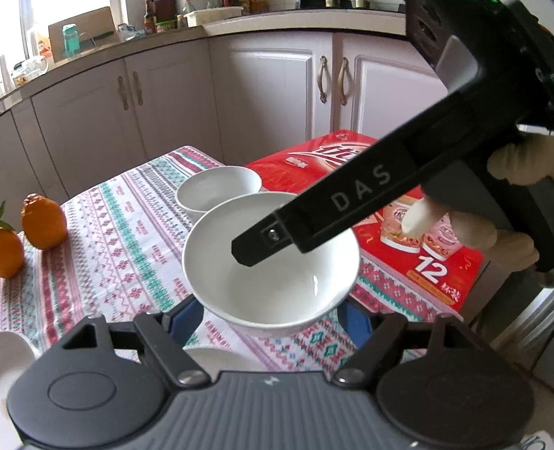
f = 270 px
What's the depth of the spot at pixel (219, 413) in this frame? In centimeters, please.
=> ~4.6 cm
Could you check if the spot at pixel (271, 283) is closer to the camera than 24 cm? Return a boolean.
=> true
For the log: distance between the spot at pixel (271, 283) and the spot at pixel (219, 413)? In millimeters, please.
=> ~129 mm
